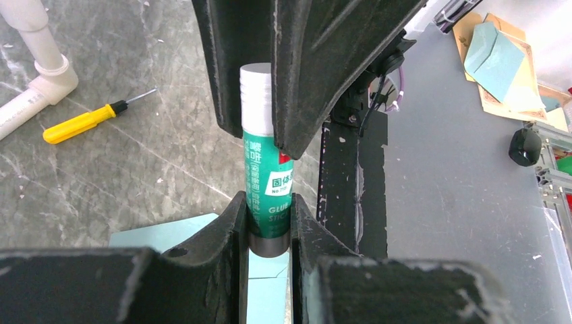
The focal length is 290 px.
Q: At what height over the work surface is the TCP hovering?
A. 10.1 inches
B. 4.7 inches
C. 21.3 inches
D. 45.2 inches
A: A. 10.1 inches
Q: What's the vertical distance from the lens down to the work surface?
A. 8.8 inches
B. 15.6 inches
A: B. 15.6 inches
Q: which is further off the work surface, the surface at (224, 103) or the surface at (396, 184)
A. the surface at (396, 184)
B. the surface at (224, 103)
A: B. the surface at (224, 103)
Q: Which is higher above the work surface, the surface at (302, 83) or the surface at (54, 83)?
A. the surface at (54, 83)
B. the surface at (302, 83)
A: B. the surface at (302, 83)
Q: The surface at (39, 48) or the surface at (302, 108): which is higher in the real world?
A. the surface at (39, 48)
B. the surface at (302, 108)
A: B. the surface at (302, 108)
